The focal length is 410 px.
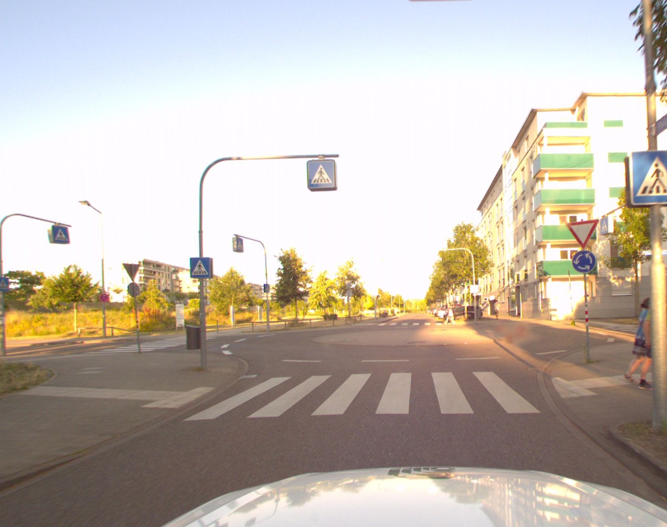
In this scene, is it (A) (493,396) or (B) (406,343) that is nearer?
(A) (493,396)

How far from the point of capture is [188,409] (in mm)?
7522

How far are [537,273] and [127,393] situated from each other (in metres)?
31.2

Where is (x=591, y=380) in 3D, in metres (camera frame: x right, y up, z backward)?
(5.26, -2.31, -7.32)

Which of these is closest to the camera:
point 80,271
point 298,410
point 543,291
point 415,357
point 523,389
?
point 298,410

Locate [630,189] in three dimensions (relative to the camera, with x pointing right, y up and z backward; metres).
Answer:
(3.30, 0.84, -4.13)

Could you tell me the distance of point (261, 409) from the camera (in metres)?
7.04

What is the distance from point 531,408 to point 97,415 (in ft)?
23.1

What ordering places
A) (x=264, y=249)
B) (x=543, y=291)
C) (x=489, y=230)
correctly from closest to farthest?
(x=264, y=249) < (x=543, y=291) < (x=489, y=230)

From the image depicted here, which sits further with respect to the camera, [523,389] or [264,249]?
[264,249]

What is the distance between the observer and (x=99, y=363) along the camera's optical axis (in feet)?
49.6

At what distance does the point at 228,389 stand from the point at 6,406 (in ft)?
11.6

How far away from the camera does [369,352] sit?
14.8m

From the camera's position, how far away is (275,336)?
25.5 metres

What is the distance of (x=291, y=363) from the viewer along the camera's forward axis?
44.1 feet

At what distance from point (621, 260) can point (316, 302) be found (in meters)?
35.3

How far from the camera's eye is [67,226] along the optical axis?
77.5 feet

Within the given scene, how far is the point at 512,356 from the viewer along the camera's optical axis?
12081 millimetres

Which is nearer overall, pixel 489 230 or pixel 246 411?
pixel 246 411

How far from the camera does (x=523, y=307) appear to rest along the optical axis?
125 feet

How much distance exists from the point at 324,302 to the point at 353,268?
1221 centimetres

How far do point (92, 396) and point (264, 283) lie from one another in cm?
2022

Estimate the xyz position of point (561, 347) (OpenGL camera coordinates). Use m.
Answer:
(8.56, -3.05, -13.88)
